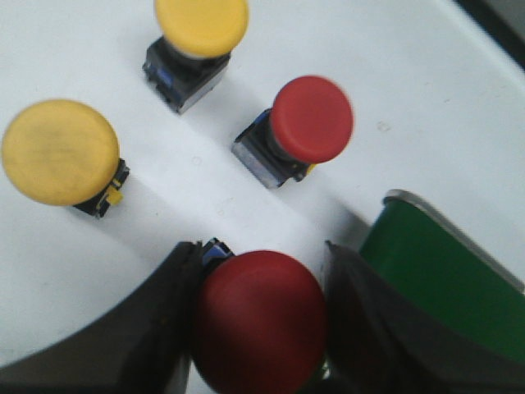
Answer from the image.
[request] what depth is the yellow cap at (59,144) at
I need it in cm. Use a full sentence.
[reply] Looking through the camera, the yellow cap at (59,144) is about 14.2 cm away.
[request] I'm curious how wide the red button at (310,115) is. I need it in cm. Use a full sentence.
[reply] The span of the red button at (310,115) from edge to edge is 3.7 cm.
